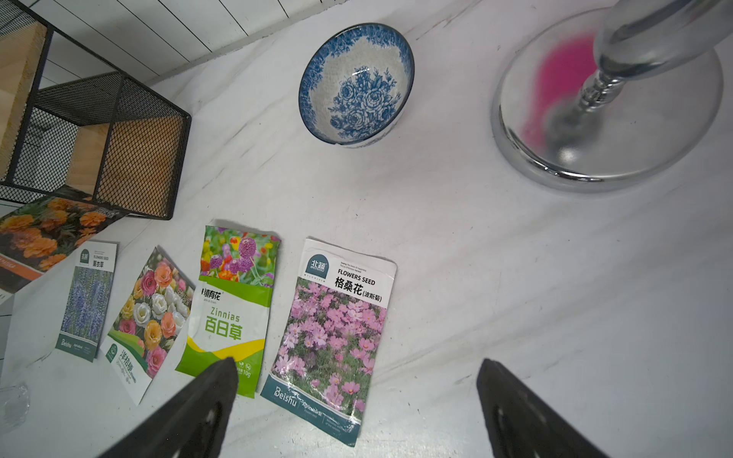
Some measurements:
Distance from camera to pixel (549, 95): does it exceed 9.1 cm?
yes
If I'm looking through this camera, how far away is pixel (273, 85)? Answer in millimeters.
364
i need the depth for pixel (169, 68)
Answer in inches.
18.8
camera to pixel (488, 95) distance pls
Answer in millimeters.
261
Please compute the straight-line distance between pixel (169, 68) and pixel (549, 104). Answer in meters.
0.605
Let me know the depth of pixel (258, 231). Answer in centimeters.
33.4
